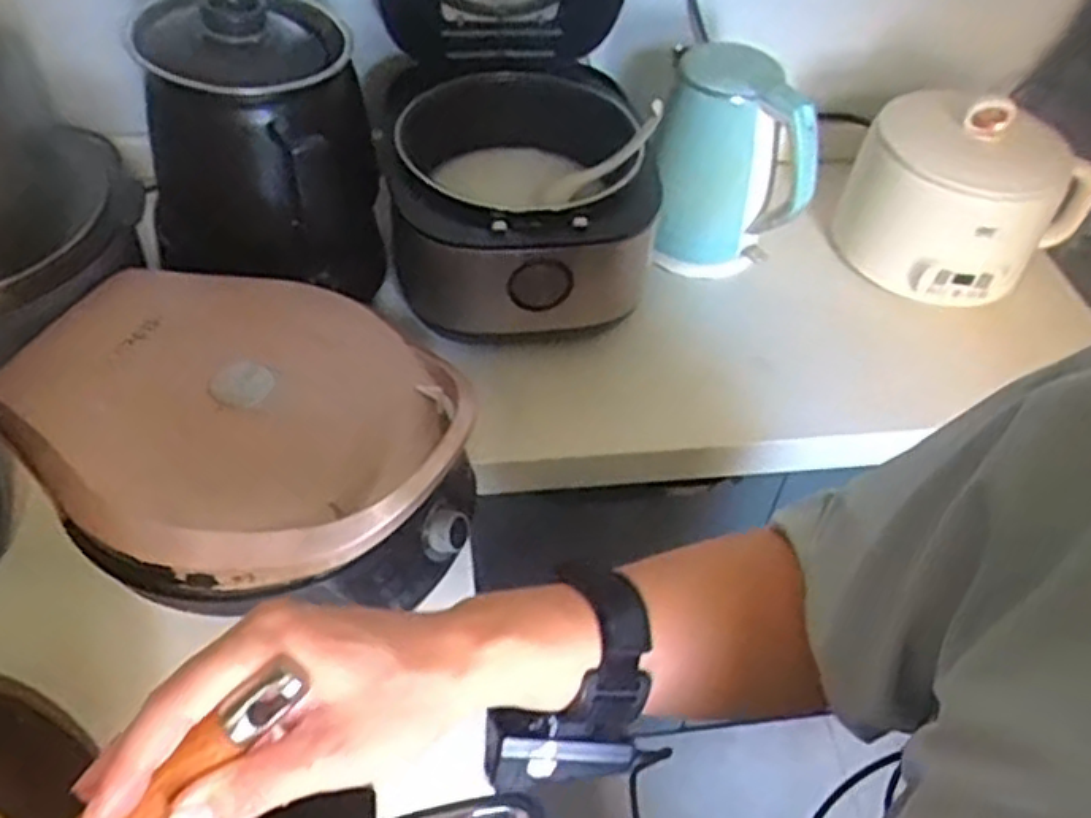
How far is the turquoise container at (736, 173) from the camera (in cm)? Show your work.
Edge pixels: (728, 42), (728, 277)
True size ≈ 24.6 cm
Size in pixels = 277 - 42 = 235 px
Focal length ≈ 900 px
Depth = focal length * true size / size in pixels = 900 * 24.6 / 235 = 94.2 cm
